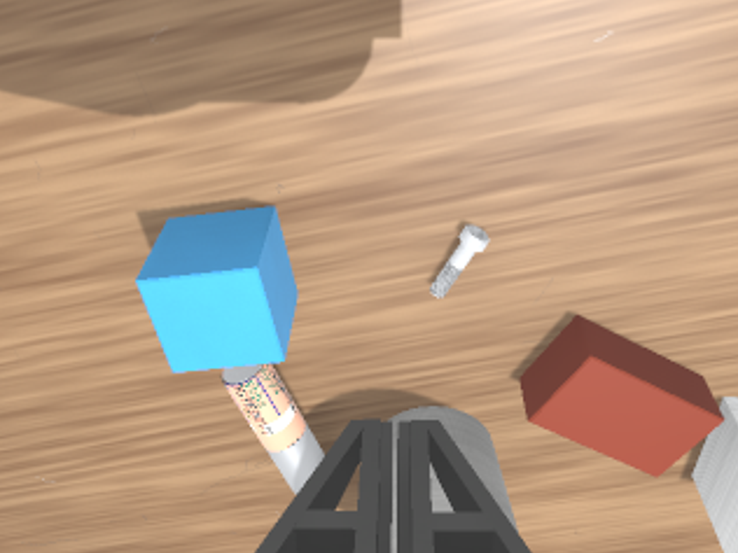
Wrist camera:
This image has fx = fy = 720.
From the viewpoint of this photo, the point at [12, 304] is 26.7 centimeters away.
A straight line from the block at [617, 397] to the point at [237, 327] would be 13.3 centimeters long.
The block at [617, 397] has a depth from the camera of 25.2 centimeters.
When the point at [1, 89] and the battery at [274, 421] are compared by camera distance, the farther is the battery at [274, 421].
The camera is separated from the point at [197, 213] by 24.1 centimeters.
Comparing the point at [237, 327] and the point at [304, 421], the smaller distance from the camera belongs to the point at [237, 327].
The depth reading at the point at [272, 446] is 28.0 centimeters.
